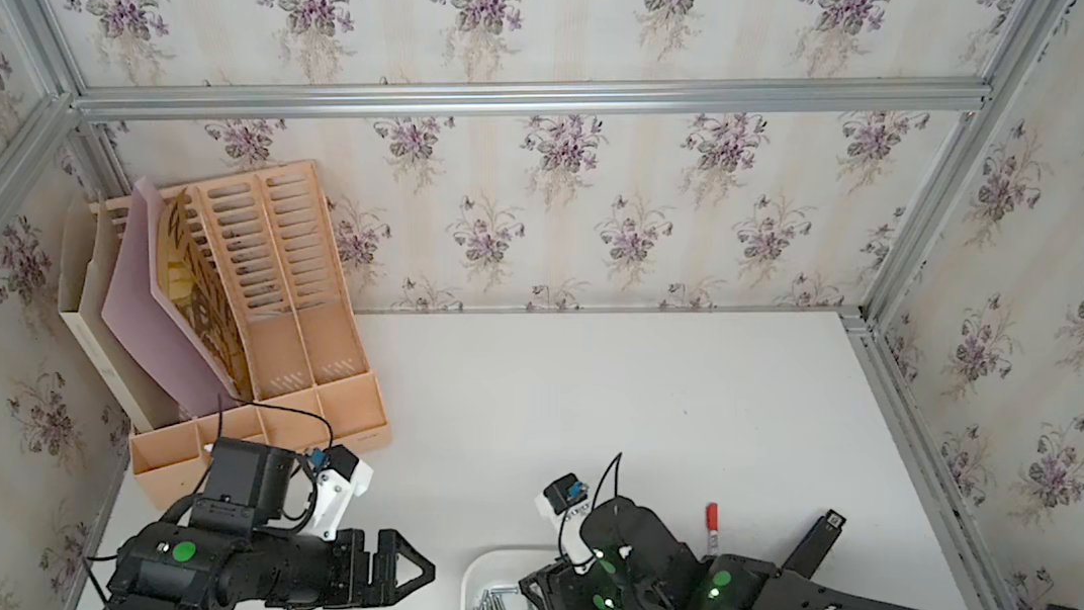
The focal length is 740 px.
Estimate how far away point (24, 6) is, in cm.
85.0
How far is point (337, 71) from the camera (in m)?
0.969
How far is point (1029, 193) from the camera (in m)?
0.946
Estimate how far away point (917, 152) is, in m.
1.049
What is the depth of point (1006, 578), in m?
0.984
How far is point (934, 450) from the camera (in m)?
1.123
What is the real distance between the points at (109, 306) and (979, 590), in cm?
111.8
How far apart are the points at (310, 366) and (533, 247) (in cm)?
39.6
